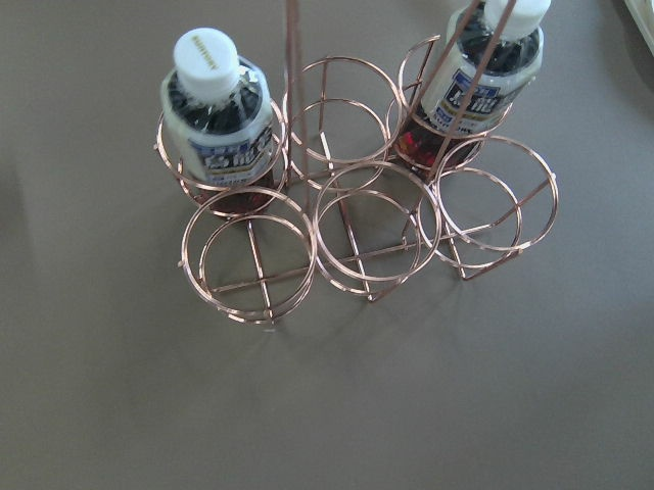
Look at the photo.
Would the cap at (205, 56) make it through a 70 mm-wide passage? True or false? True.
